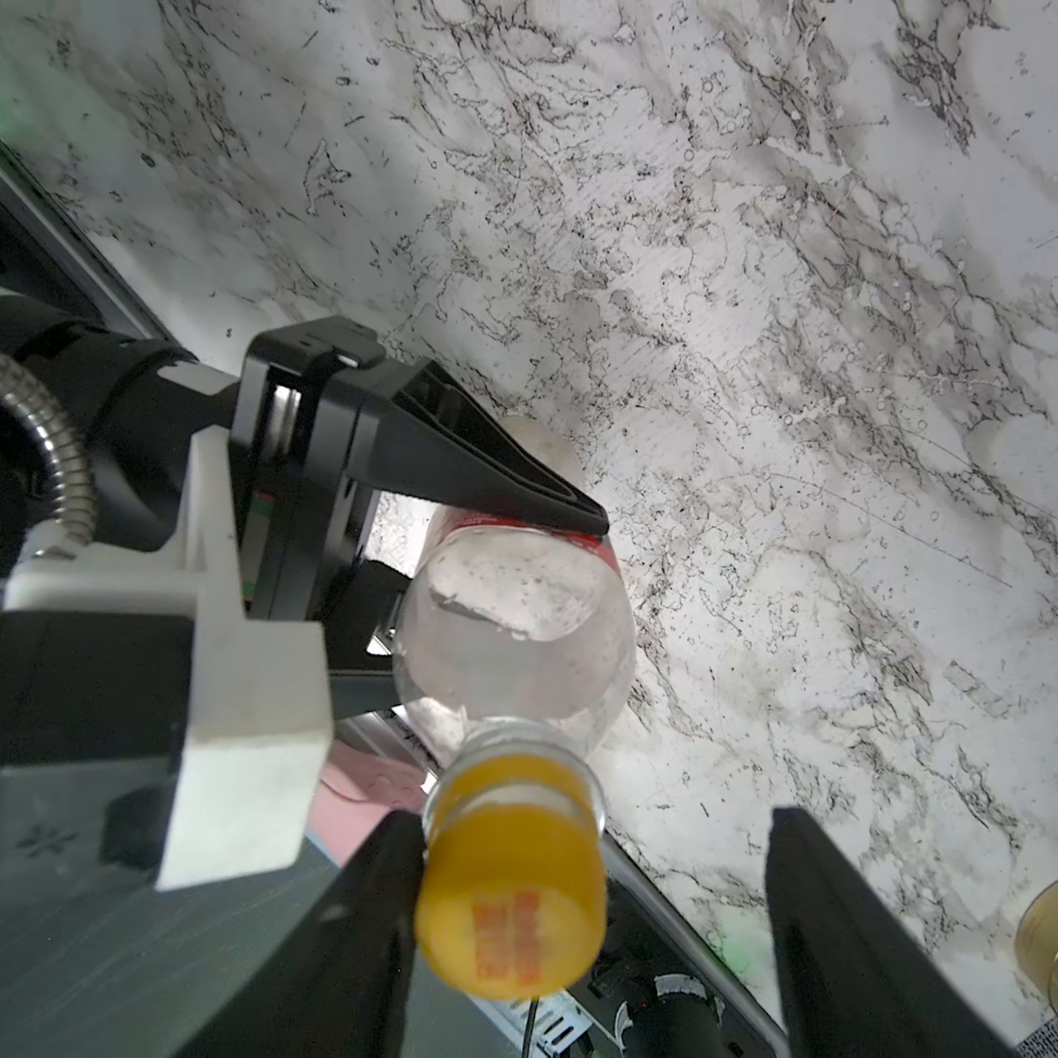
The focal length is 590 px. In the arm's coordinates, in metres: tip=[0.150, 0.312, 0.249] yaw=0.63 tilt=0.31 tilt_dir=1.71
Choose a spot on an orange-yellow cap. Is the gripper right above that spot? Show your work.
Orange-yellow cap: at (512, 906)
Spot straight below the gripper: (608, 851)
Offset right in the picture ≈ -0.015 m
Offset up in the picture ≈ 0.000 m
Picture right, in the arm's axes = (cos(yaw), sin(yaw)) = (cos(0.63), sin(0.63)) = (0.808, 0.589)
Picture up, in the arm's axes = (-sin(yaw), cos(yaw)) = (-0.589, 0.808)
Move = offset right × picture right + offset up × picture up = -0.015 × (0.808, 0.589) + 0.000 × (-0.589, 0.808) = (-0.012, -0.009) m
Target = tip + move = (0.150, 0.312) + (-0.012, -0.009) = (0.138, 0.303) m
Length of the move = √((-0.012)² + (-0.009)²) = 0.015 m
Lined up (within 0.02 m)? 0.015 < 0.02, so yes
